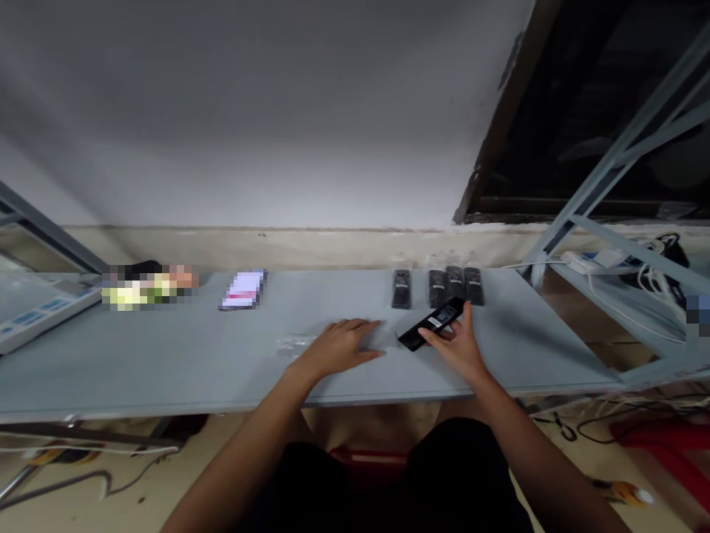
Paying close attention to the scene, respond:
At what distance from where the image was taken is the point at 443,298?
0.54m

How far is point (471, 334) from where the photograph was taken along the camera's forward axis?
39.9 cm

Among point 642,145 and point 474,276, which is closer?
point 642,145

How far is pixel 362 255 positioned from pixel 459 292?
0.946ft

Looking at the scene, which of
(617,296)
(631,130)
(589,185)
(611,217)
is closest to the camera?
(631,130)

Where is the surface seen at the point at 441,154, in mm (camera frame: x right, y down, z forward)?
(188, -322, 489)

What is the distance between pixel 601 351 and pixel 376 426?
4.930 feet

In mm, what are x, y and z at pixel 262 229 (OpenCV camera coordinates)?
(-244, -133, 665)

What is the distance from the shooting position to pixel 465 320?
16.43 inches

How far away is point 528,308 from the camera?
0.51 m

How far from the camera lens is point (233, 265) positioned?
0.70m

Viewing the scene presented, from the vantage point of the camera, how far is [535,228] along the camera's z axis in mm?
618

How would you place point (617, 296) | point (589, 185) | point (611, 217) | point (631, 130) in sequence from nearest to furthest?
1. point (631, 130)
2. point (589, 185)
3. point (617, 296)
4. point (611, 217)

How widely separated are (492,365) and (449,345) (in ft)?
0.39

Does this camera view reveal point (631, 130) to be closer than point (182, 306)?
Yes

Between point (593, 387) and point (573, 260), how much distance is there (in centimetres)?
38.9

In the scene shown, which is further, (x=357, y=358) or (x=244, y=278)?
(x=244, y=278)

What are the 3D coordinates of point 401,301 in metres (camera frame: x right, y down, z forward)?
(0.110, 0.106, 0.539)

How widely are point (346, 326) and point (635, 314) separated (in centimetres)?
58.7

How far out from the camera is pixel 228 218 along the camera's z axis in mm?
673

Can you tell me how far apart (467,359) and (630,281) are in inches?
21.83

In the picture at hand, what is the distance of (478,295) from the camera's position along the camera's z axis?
55.5 centimetres

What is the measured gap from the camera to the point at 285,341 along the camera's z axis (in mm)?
474
